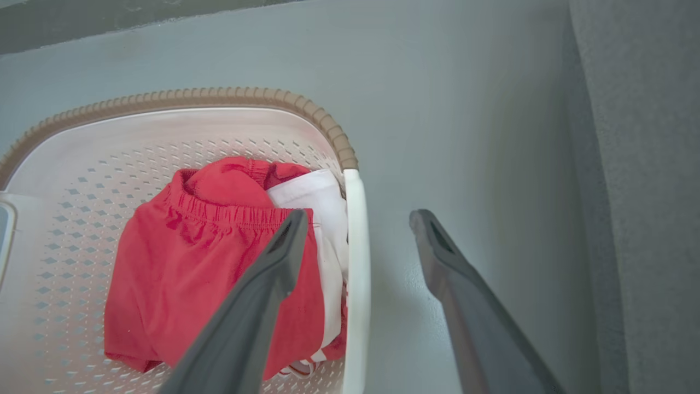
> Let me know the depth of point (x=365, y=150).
41.9 centimeters
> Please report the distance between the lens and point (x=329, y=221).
20.9 centimeters
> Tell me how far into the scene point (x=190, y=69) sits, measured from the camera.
53.1 centimeters
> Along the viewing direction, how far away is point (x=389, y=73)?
45.2 centimeters
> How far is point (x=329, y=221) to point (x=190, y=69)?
52.5 centimeters
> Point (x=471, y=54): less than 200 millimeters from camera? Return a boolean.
false
